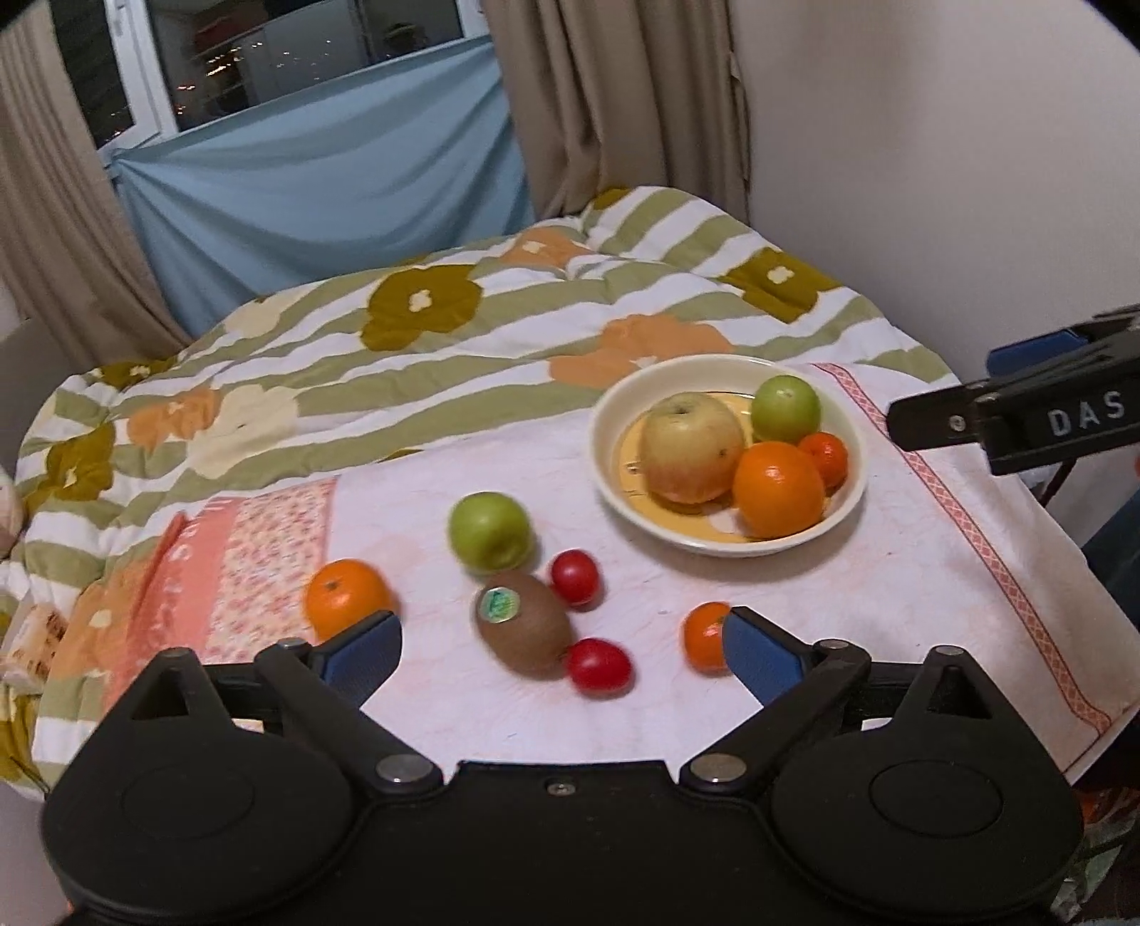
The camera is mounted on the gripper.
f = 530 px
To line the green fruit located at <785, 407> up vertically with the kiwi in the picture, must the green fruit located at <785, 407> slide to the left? yes
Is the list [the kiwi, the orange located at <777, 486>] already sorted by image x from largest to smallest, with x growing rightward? no
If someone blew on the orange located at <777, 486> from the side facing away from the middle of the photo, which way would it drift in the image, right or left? left
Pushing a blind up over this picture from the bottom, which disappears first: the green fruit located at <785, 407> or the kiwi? the kiwi
